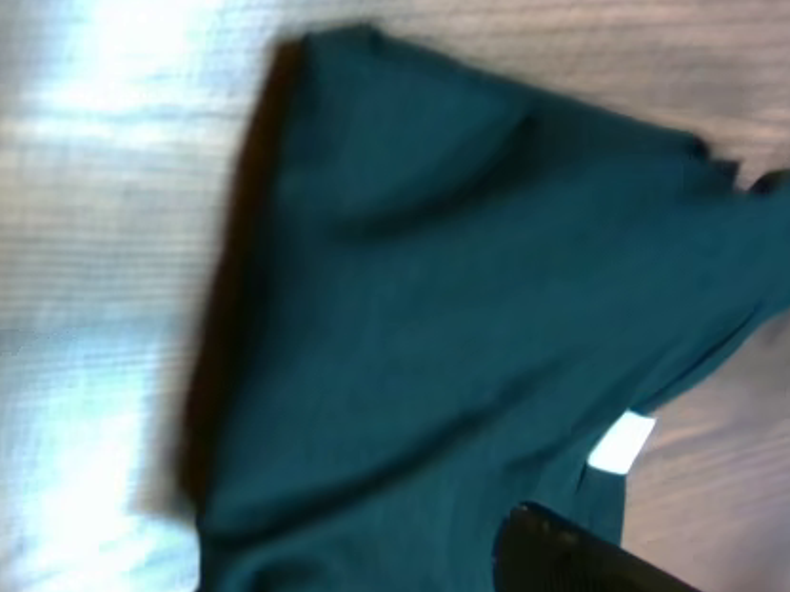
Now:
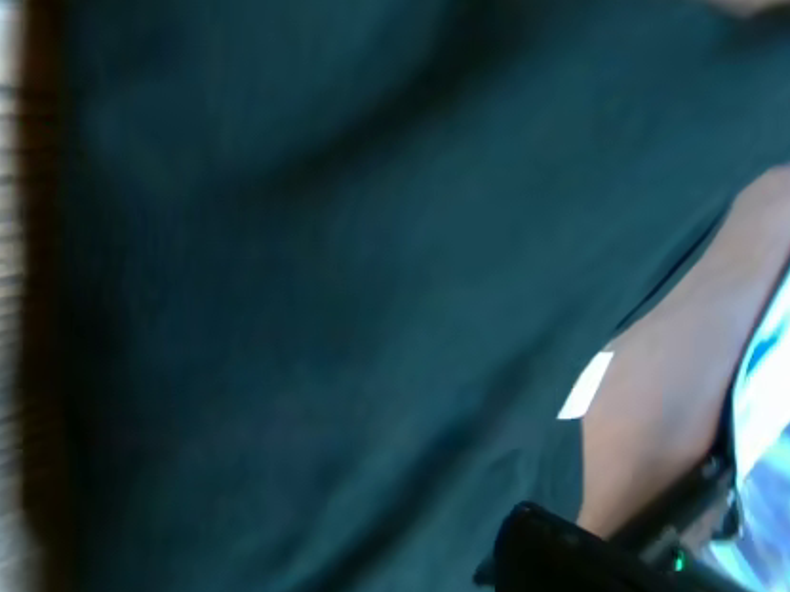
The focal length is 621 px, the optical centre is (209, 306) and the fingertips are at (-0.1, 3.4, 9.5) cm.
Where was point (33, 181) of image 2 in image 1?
[241, 211]
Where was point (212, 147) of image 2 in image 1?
[341, 211]
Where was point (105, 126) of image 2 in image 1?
[286, 189]
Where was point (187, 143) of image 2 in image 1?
[328, 206]
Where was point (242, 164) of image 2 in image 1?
[356, 224]
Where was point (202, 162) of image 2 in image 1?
[334, 218]
